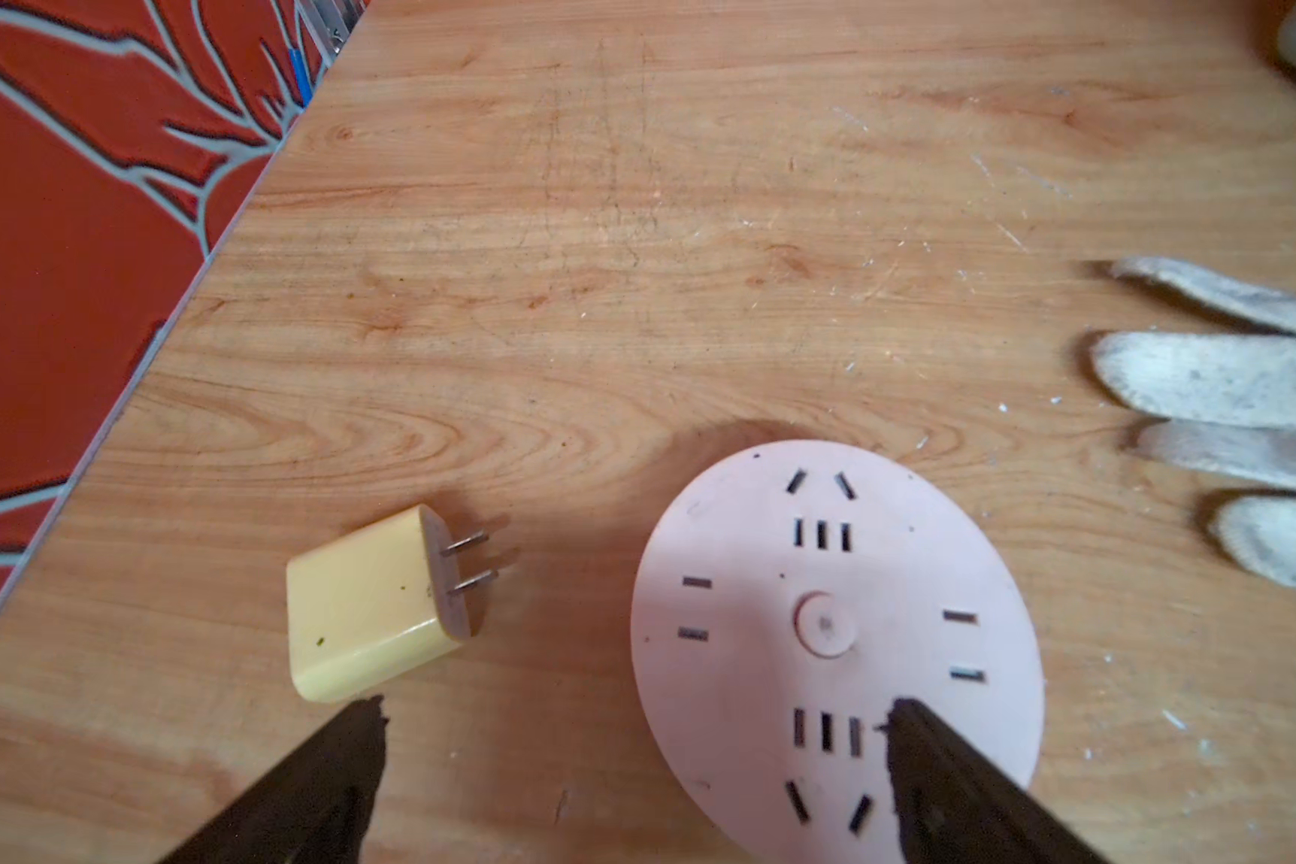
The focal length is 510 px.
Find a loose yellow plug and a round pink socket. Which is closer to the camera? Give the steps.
Loose yellow plug: pixel (374, 604), depth ≈ 14.8 cm
Round pink socket: pixel (835, 658), depth ≈ 11.8 cm
Comparison: 11.8 < 14.8
Closer: round pink socket
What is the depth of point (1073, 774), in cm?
13.2
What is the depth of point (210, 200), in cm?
28.4
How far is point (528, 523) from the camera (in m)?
0.177
